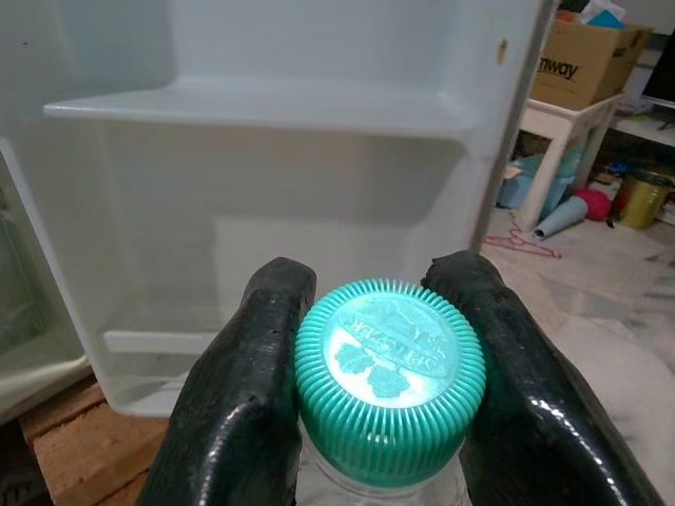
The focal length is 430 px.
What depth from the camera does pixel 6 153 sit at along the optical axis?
0.296 metres

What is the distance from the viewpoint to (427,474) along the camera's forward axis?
0.212ft

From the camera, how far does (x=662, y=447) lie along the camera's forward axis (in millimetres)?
843

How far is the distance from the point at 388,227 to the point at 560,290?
0.979 metres

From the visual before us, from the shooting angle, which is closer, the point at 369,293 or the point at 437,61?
the point at 369,293

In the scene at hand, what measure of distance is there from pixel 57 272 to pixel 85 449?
31.0 cm

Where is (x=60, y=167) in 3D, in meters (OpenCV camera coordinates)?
(-0.213, -0.064, 0.325)

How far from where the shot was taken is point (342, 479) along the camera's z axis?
6.8 centimetres

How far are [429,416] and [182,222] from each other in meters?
0.409

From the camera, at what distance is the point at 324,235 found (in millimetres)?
439

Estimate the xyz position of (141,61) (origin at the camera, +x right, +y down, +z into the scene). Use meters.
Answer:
(-0.153, -0.148, 0.329)

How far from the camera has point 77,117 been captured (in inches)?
11.67

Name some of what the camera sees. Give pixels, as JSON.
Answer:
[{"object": "clear bottle", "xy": [384, 480]}]

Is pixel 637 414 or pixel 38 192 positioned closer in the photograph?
pixel 38 192

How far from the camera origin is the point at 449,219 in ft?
1.212

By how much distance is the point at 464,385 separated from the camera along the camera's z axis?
6.5 cm

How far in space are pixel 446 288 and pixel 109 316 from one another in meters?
0.416

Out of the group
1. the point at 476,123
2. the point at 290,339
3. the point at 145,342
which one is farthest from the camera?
the point at 145,342
